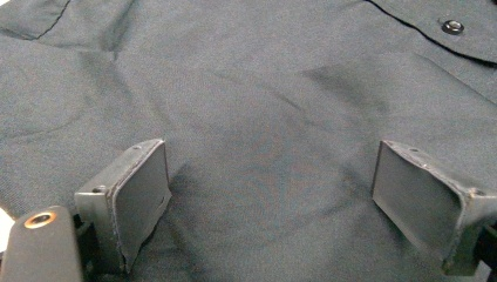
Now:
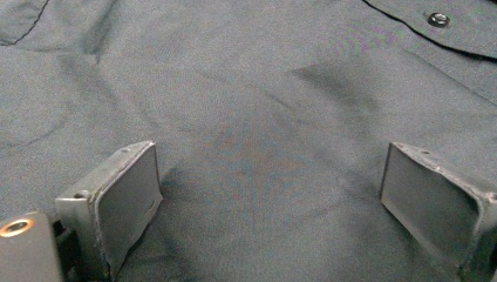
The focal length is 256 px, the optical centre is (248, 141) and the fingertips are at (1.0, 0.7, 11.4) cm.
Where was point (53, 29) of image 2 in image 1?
[74, 26]
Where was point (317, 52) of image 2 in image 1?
[329, 55]
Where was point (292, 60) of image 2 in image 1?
[304, 62]
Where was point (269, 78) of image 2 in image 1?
[280, 78]
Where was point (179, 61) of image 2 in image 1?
[194, 60]
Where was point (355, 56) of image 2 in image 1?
[367, 60]
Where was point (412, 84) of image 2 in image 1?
[423, 88]
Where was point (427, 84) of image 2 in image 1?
[439, 89]
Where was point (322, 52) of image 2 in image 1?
[335, 55]
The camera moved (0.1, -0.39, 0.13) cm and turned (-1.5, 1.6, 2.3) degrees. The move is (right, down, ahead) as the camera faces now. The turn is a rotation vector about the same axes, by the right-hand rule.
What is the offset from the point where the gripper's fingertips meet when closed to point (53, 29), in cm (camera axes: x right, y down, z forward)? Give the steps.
Match in image 1: (74, 26)
Lens distortion: small
With the camera's turn undone = (74, 26) rotated by (1.5, -1.6, -2.3) degrees = (56, 23)
Parallax in y = 23 − 29 = -6 px, too small to triangulate
Depth ≈ 14.0 cm
Right of the camera ≈ -10.8 cm
Down from the camera ≈ -6.2 cm
Offset = (right, down, depth) − fingertips = (-10.8, -6.2, 14.0) − (1.0, 0.7, 11.4) = (-11.8, -6.9, 2.6) cm
Would the fingertips close on that exact spot? no
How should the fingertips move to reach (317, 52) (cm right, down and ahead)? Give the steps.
Match in image 1: (329, 55)
Lens distortion: small
With the camera's turn undone = (329, 55) rotated by (1.5, -1.6, -2.3) degrees = (318, 45)
Parallax in y = 45 − 52 = -7 px, too small to triangulate
Depth ≈ 13.0 cm
Right of the camera = (x − centre x) × depth ÷ focal length = (317 − 248) × 13.0 ÷ 256 = 3.5 cm
Down from the camera = (y − centre y) × depth ÷ focal length = (52 − 141) × 13.0 ÷ 256 = -4.5 cm
Offset = (right, down, depth) − fingertips = (3.5, -4.5, 13.0) − (1.0, 0.7, 11.4) = (2.5, -5.2, 1.6) cm
Would the fingertips close on that exact spot? no
